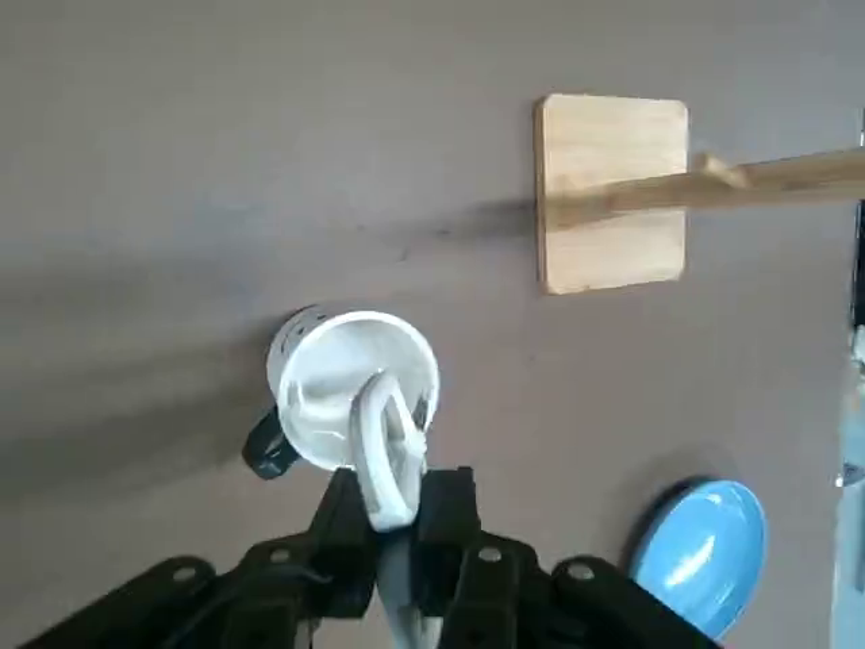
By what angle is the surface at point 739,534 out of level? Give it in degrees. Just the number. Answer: 15
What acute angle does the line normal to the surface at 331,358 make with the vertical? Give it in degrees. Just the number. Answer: 10
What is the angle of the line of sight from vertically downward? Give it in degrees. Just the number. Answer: 25
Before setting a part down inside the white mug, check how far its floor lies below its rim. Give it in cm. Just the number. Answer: 7
